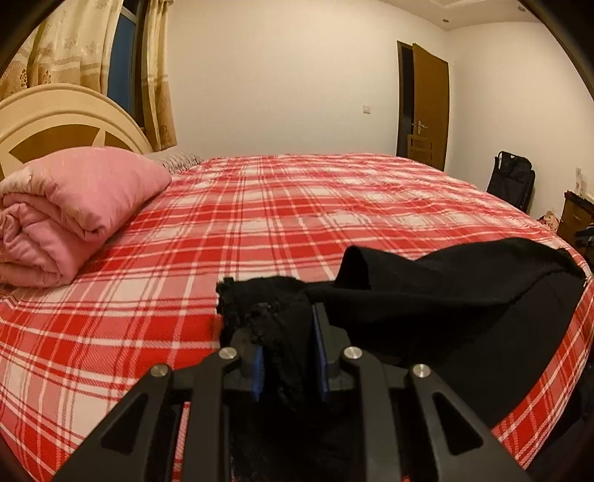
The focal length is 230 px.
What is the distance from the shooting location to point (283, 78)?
157.4 centimetres

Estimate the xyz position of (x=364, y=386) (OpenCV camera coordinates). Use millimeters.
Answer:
(23, 42, 60)

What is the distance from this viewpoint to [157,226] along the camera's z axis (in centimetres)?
36.6

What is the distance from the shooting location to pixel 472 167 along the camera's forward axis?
185.8 cm

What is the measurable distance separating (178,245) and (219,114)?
1.813 meters

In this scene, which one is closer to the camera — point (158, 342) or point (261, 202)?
point (158, 342)

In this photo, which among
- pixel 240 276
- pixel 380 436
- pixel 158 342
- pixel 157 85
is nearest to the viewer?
pixel 380 436

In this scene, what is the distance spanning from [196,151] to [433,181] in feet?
5.886

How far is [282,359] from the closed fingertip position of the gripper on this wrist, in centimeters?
3.3

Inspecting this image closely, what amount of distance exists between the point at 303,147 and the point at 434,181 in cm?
144.5

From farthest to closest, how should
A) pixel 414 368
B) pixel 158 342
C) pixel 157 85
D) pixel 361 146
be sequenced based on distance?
pixel 361 146 → pixel 157 85 → pixel 158 342 → pixel 414 368

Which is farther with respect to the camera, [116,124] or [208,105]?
[208,105]

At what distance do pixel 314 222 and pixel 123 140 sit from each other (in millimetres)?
1151

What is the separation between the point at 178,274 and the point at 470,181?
2910 mm

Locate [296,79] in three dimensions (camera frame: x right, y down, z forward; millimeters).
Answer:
(52, -1558, 1597)

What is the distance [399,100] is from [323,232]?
2.476 m

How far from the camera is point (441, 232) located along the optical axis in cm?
36.1

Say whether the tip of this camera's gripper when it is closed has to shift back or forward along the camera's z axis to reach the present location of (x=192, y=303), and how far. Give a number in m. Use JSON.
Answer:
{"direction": "forward", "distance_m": 0.073}

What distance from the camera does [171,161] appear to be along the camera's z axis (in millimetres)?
822

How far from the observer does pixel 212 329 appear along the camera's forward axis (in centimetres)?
17.9

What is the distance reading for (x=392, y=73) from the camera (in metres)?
1.661

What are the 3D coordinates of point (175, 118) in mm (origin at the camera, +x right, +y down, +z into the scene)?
(-981, -1151, 1508)

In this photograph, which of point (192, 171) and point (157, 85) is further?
point (157, 85)

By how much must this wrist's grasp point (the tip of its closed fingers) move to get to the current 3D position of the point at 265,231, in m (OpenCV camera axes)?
(-0.038, -0.067, 0.212)

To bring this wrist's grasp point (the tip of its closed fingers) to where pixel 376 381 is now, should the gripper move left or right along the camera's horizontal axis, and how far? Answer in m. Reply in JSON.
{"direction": "right", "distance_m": 0.028}

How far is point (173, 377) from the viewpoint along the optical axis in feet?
0.215

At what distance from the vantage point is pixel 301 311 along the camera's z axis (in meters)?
0.116
